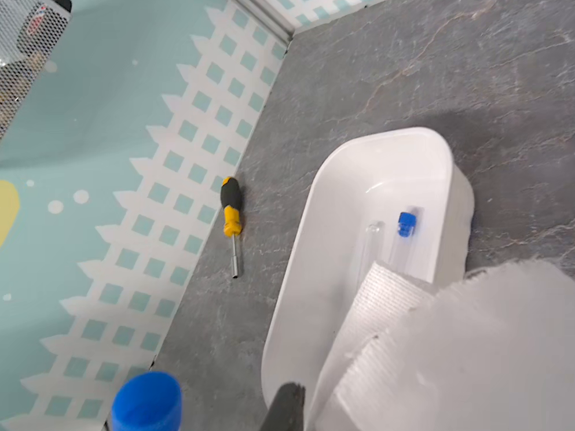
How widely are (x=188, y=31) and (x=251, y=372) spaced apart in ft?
1.886

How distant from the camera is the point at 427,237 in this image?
35.3cm

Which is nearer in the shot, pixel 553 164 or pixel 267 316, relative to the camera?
pixel 553 164

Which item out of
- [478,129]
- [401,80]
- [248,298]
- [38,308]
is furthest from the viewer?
[38,308]

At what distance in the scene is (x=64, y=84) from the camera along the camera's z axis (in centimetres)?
65.3

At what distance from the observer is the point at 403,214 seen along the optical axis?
36.7 cm

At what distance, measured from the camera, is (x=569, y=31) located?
309 mm

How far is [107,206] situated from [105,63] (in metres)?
0.225

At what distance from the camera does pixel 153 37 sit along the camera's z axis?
0.710m

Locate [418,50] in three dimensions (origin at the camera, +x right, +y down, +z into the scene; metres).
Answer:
(0.164, -0.192, 0.456)

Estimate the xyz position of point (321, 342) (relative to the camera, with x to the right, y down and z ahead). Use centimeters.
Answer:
(3.7, 11.9, 39.7)

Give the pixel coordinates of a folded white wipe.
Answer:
(479,367)

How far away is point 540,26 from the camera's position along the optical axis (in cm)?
33.3

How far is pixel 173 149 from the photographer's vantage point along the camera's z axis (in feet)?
2.477

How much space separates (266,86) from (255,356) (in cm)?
54.3

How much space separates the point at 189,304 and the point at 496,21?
23.10 inches

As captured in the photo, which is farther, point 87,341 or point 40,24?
point 87,341

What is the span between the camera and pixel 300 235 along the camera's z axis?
39.7 centimetres
